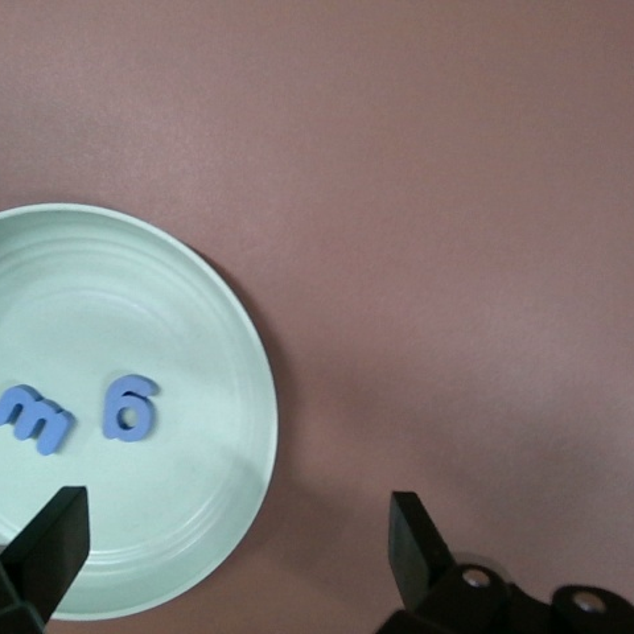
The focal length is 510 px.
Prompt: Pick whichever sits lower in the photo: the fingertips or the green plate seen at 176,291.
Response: The fingertips are lower in the photo.

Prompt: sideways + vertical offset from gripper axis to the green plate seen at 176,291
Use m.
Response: 0.037 m to the left and 0.070 m up to line up with the green plate seen at 176,291.

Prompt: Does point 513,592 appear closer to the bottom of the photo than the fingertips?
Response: Yes.

